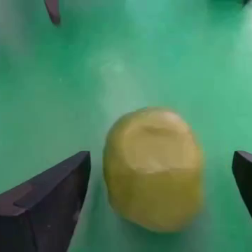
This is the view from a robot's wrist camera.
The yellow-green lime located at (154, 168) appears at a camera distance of 8 centimeters.
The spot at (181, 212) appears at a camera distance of 8 centimeters.
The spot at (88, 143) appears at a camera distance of 13 centimeters.
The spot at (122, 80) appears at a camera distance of 14 centimeters.
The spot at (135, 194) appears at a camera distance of 8 centimeters.
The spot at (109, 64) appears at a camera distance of 15 centimeters.
